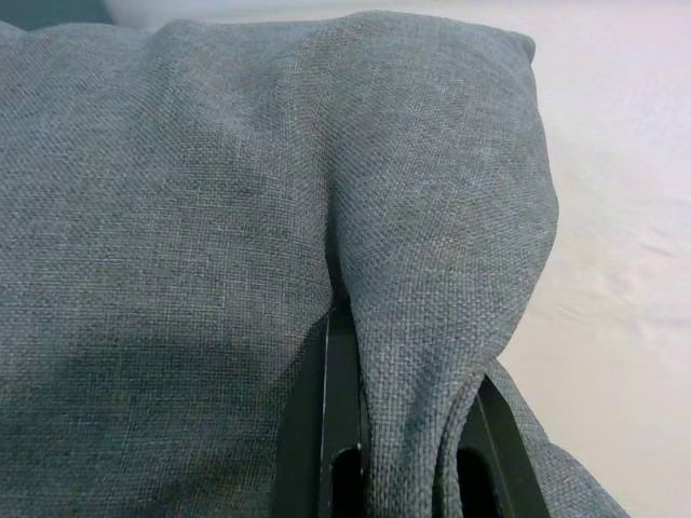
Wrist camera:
What's the camera's distance to the spot at pixel 48,313 (mm)? Answer in a sentence.
The depth is 87 millimetres.
What's the depth to the spot at pixel 317,381 (mm)? Tell me briefly.
Estimated at 74 millimetres.
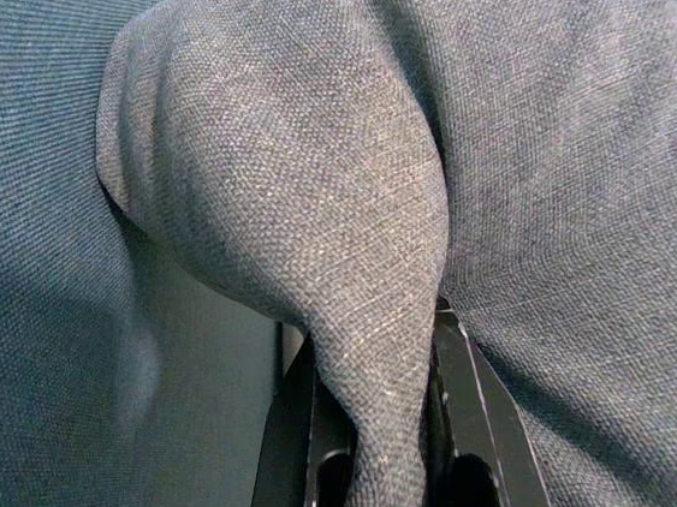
What's the camera's distance to the spot at pixel 81,263 (mm)? Answer in a sentence.
The depth is 141 millimetres.
What's the depth to the spot at pixel 136,171 (mm)? Tell me briefly.
Estimated at 120 millimetres.
